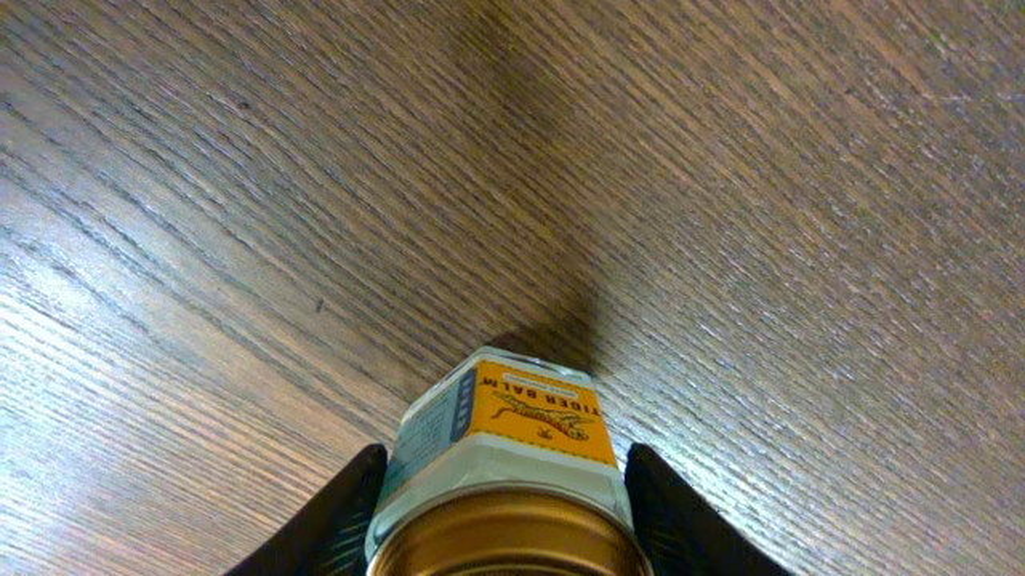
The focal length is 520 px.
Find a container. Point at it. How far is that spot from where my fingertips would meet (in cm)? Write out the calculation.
Where the fingertips would meet: at (508, 473), depth ≈ 9.5 cm
Container: at (503, 503), depth ≈ 6.8 cm
Ahead = object depth - fingertip depth = 6.8 - 9.5 = -2.7 cm
Right of the fingertips ≈ 0.0 cm
Down from the fingertips ≈ -0.6 cm
Total distance = √(ahead² + right² + down²) = √((-2.7)² + 0.0² + (-0.6)²) = 2.8 cm
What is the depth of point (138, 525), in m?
0.121
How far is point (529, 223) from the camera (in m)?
0.099
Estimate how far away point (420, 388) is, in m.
0.110
